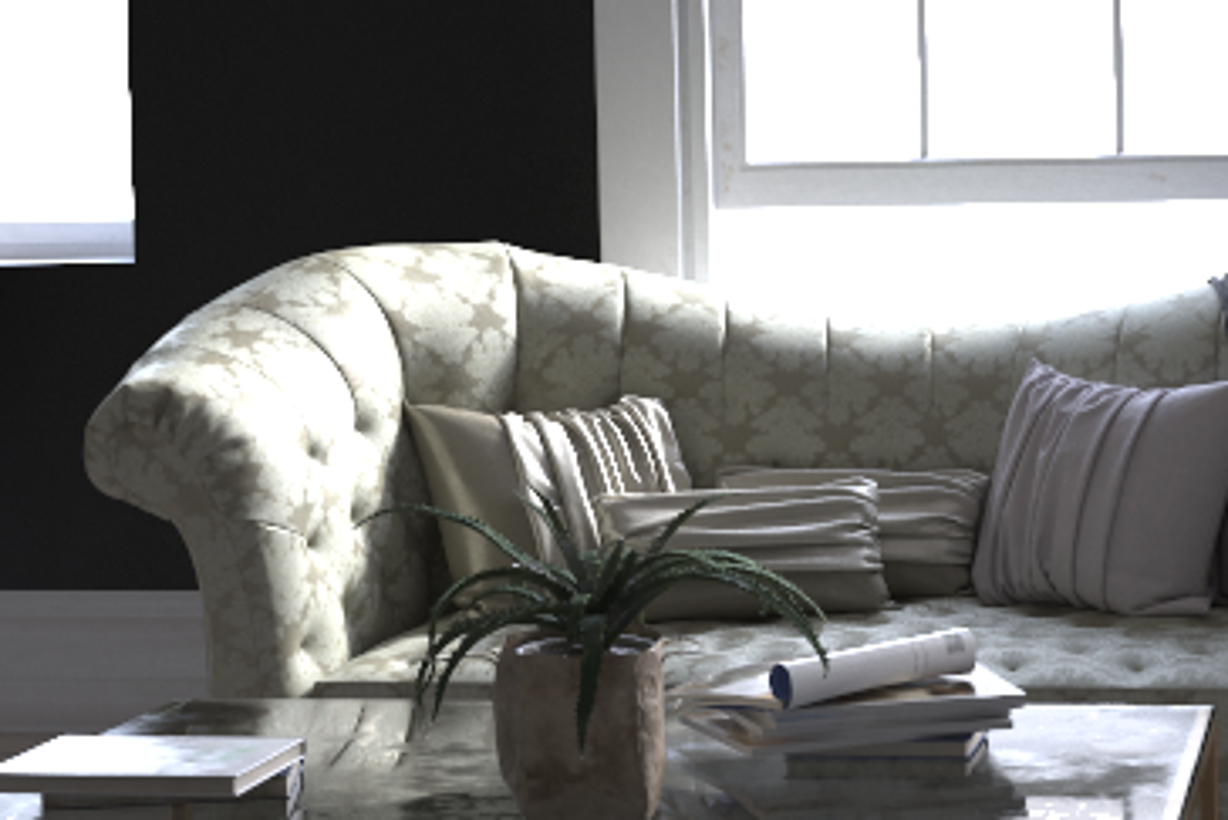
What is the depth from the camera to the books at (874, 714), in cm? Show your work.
Edge pixels: (767, 721), (1020, 702)
Real size across the view: about 31.6 cm
Size in the image = sqrt((1020 - 767)^2 + (721 - 702)^2) = 254 px
Focal length: about 2990 px
Distance from the camera = focal length * real size / size in the image = 2990 * 31.6 / 254 = 372.0 cm
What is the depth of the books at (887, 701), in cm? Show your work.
Edge pixels: (780, 709), (1023, 703)
Real size across the view: about 30.3 cm
Size in the image = sqrt((1023 - 780)^2 + (709 - 703)^2) = 243 px
Distance from the camera = focal length * real size / size in the image = 2990 * 30.3 / 243 = 372.8 cm
